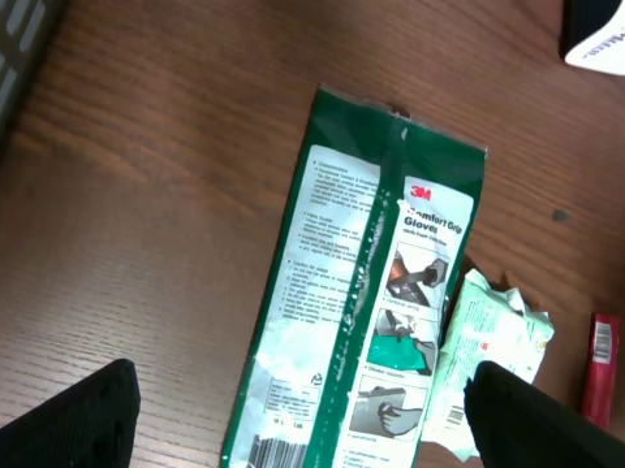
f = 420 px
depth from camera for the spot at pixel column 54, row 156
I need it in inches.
The range from the camera to the spot at pixel column 54, row 156 is 9.8 inches.

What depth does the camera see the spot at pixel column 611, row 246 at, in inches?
The spot at pixel column 611, row 246 appears at a camera distance of 14.6 inches.

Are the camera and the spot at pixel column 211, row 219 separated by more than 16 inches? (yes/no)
No

